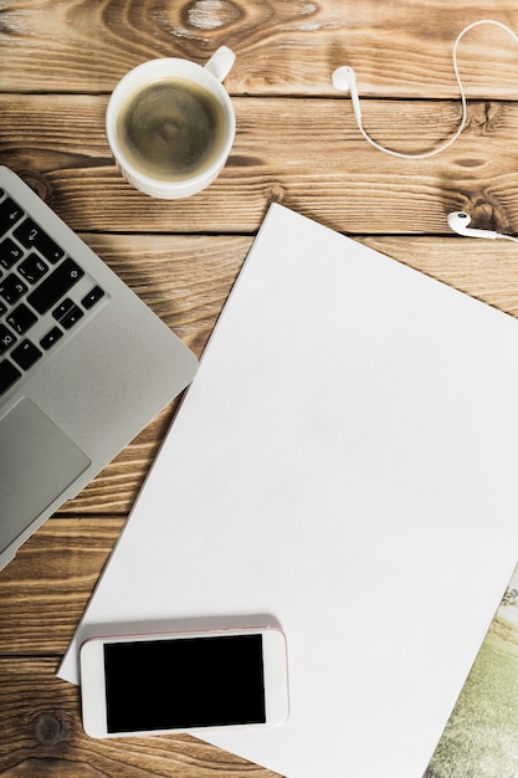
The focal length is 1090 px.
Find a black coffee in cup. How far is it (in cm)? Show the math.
Pixel: (170, 128)
Edge pixels: (117, 133), (224, 124)
Apparent span = √((224 − 117)² + (133 − 124)²) = 107 px
True span ≈ 6.9 cm
Depth = focal length × true span / apparent span = 1090 × 6.9 / 107 = 70.3 cm
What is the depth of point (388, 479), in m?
0.739
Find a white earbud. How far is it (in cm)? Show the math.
Pixel: (348, 86)
Edge pixels: (339, 67), (360, 121)
Apparent span = √((360 − 339)² + (121 − 67)²) = 58 px
True span ≈ 3.8 cm
Depth = focal length × true span / apparent span = 1090 × 3.8 / 58 = 71.4 cm
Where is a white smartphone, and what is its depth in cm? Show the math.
Pixel: (184, 682)
Edge pixels: (82, 690), (286, 675)
Apparent span = √((286 − 82)² + (690 − 675)²) = 205 px
True span ≈ 13.4 cm
Depth = focal length × true span / apparent span = 1090 × 13.4 / 205 = 71.2 cm
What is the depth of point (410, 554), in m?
0.738
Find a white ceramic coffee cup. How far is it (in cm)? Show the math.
Pixel: (196, 77)
Edge pixels: (148, 194), (221, 46)
Apparent span = √((221 − 148)² + (194 − 46)²) = 165 px
True span ≈ 10.5 cm
Depth = focal length × true span / apparent span = 1090 × 10.5 / 165 = 69.4 cm
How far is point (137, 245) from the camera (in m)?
0.737
